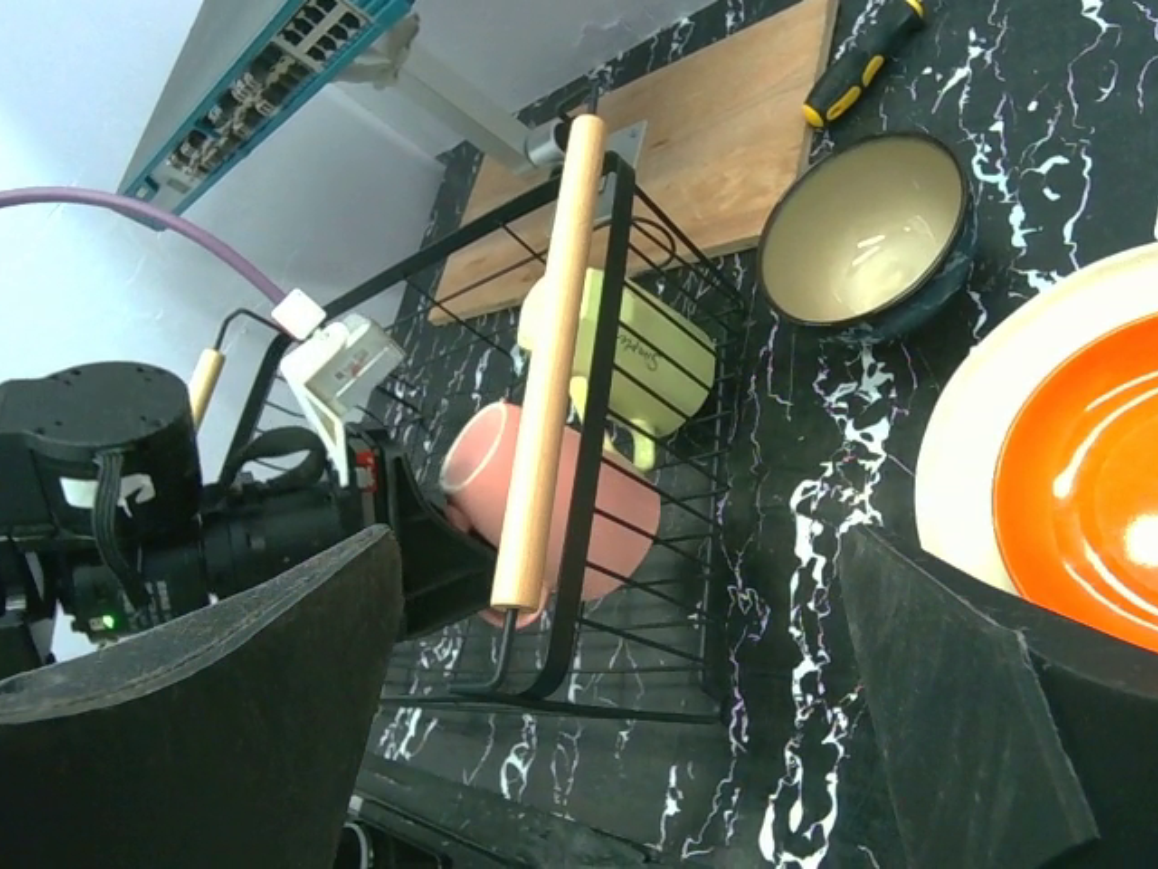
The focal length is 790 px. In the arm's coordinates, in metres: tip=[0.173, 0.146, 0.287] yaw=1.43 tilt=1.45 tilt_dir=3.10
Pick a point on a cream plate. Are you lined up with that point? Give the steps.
Cream plate: at (987, 417)
Where the gripper would land if lowered straight down: (1050, 740)
Gap right in the image ≈ 0.019 m (measured parallel to the ground, though from here the point appears left of the landing spot)
Gap up in the image ≈ 0.138 m
Image right, in the arm's axes = (cos(yaw), sin(yaw)) = (cos(1.43), sin(1.43)) = (0.140, 0.990)
Image up, in the arm's axes = (-sin(yaw), cos(yaw)) = (-0.990, 0.140)
Move = gap right * image right + gap up * image up = 0.019 * (0.140, 0.990) + 0.138 * (-0.990, 0.140) = (-0.134, 0.038) m
New position = tip + move = (0.173, 0.146) + (-0.134, 0.038) = (0.039, 0.184) m
Length of the move = sqrt((-0.134)^2 + 0.038^2) = 0.139 m
Lined up (within 0.02 m)? 0.139 >= 0.02, so no
